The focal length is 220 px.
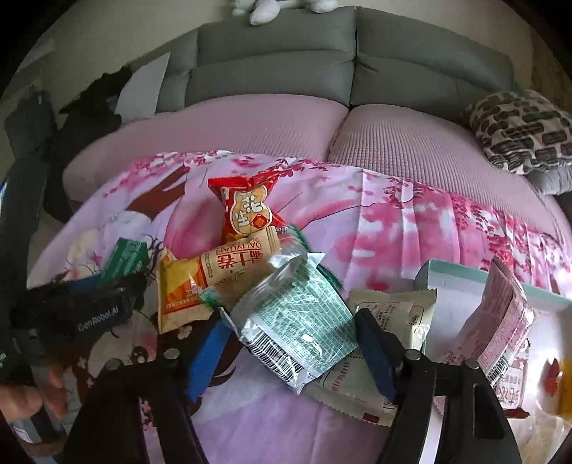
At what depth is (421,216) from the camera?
0.665 ft

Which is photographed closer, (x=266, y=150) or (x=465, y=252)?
(x=465, y=252)

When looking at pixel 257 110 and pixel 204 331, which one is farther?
pixel 257 110

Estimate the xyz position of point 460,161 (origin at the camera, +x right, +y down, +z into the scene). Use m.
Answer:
(0.316, -0.168, 0.289)

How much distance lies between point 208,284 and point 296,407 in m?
0.096

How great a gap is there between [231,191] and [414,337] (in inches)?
6.40

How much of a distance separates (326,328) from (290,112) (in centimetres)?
55.5

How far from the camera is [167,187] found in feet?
0.815

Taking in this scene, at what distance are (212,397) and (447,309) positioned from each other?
18.1 cm

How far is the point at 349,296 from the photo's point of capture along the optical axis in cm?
15.2

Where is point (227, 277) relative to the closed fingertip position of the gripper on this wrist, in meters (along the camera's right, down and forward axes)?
(-0.041, -0.020, 0.008)

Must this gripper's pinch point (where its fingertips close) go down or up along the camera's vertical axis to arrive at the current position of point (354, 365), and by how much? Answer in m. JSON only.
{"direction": "down", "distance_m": 0.025}

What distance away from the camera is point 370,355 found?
87mm

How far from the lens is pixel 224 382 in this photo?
0.118 m

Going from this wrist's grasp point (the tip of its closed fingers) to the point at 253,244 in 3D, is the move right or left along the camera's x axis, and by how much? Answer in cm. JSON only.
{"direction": "left", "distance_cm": 2.7}

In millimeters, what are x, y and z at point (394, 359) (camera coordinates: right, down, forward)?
(40, 41, 70)

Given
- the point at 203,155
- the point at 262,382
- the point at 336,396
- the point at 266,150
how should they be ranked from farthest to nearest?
1. the point at 266,150
2. the point at 203,155
3. the point at 262,382
4. the point at 336,396

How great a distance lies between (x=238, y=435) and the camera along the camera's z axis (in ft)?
0.314

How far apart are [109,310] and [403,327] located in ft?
0.525

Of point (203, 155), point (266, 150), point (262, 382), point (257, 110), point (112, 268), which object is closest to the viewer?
point (262, 382)

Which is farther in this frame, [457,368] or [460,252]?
[460,252]

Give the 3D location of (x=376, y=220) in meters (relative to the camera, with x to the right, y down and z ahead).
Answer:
(0.083, -0.031, 0.200)

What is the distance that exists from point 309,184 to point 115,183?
34.0cm

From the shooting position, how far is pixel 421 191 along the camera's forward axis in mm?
234

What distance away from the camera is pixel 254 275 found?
133mm

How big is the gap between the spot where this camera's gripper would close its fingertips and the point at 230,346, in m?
0.050

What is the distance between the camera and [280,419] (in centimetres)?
10.3
